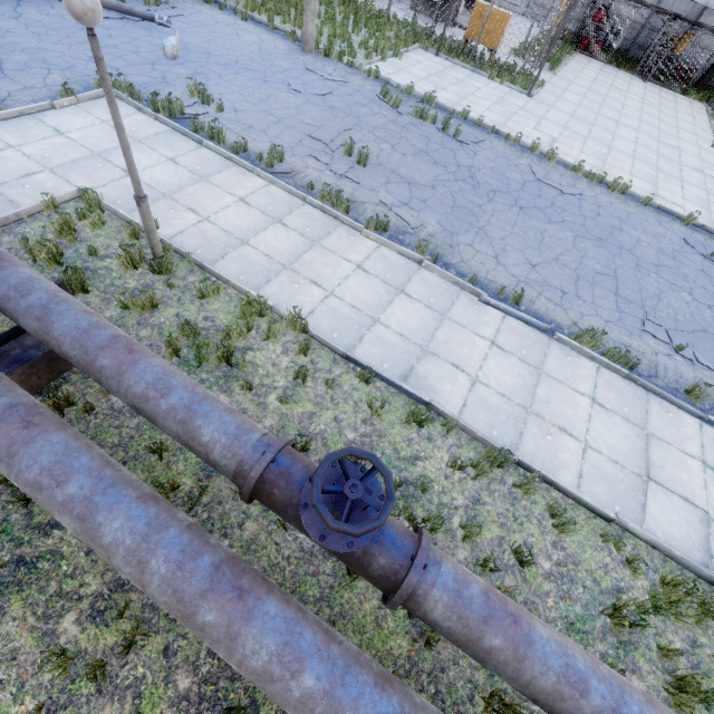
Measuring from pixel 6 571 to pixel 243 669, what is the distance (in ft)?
9.10

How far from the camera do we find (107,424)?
4.48 m

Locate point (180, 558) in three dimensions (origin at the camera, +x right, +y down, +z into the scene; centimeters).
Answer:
(-138, 157, 278)

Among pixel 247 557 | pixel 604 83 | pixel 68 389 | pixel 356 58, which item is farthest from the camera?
pixel 604 83

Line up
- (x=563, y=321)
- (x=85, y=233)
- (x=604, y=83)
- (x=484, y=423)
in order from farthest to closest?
(x=604, y=83) > (x=563, y=321) > (x=85, y=233) > (x=484, y=423)

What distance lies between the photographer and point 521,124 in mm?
14117

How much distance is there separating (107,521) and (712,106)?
123 feet

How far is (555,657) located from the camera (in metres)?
2.91

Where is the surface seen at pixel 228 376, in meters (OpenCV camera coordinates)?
(-1.88, 0.28, 5.20)

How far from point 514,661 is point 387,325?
4718 millimetres

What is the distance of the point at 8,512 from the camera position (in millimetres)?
3768

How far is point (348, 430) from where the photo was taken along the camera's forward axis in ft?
16.7

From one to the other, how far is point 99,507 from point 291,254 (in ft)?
17.3

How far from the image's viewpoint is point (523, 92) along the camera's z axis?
1655cm

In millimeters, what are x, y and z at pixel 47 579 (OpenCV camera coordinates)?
(-3059, 2199, 3527)

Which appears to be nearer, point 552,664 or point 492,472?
point 552,664

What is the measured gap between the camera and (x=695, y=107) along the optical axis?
2270cm

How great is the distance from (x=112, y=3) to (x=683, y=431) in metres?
20.1

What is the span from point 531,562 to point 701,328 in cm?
795

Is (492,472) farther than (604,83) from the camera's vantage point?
No

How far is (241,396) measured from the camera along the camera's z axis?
5.06 m

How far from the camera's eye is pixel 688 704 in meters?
3.85

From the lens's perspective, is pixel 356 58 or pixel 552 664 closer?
pixel 552 664
